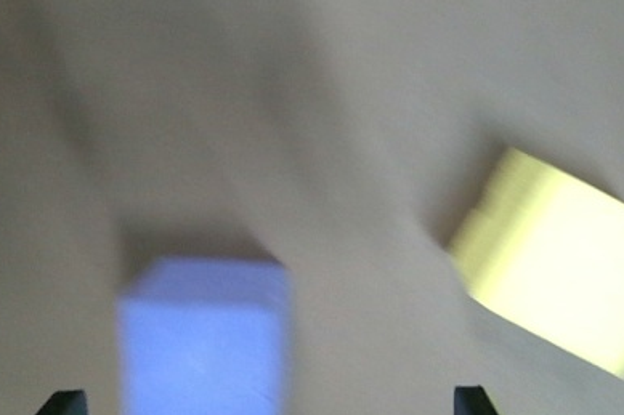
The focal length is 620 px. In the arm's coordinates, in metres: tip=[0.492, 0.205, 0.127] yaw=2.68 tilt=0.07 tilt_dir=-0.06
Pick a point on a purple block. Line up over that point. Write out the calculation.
Purple block: at (202, 346)
Where the gripper would land: (306, 255)
Offset right in the image: about -0.036 m
Offset up in the image: about -0.020 m
Image right, in the arm's axes = (cos(yaw), sin(yaw)) = (cos(2.68), sin(2.68)) = (-0.895, 0.445)
Image up, in the arm's axes = (-sin(yaw), cos(yaw)) = (-0.445, -0.895)
Move = offset right * image right + offset up * image up = -0.036 * (-0.895, 0.445) + (-0.020) * (-0.445, -0.895) = (0.041, 0.002) m
Target = tip + move = (0.492, 0.205) + (0.041, 0.002) = (0.533, 0.207) m
Distance to move = sqrt(0.041^2 + 0.002^2) = 0.041 m
Already lined up (within 0.02 m)? 0.041 >= 0.02, so no
